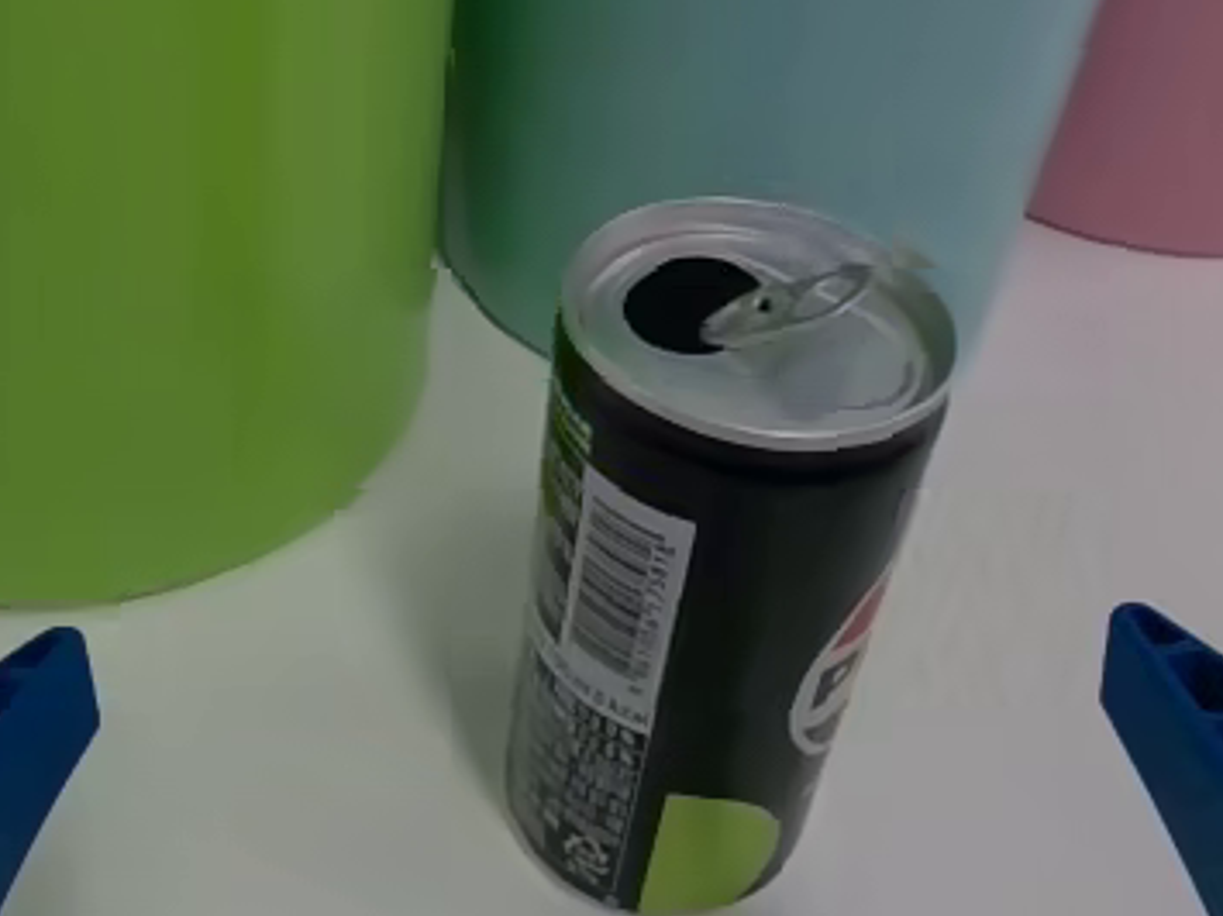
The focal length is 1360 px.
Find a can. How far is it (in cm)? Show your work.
Pixel: (735, 552)
Edges: (535, 536), (883, 586)
Size in pixels = sqrt((883 - 535)^2 + (586 - 536)^2) = 352 px
Actual size ≈ 4.7 cm
Depth = focal length * actual size / size in pixels = 1360 * 4.7 / 352 = 18.2 cm
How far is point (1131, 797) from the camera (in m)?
0.239
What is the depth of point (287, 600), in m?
0.260
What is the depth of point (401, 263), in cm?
26.8
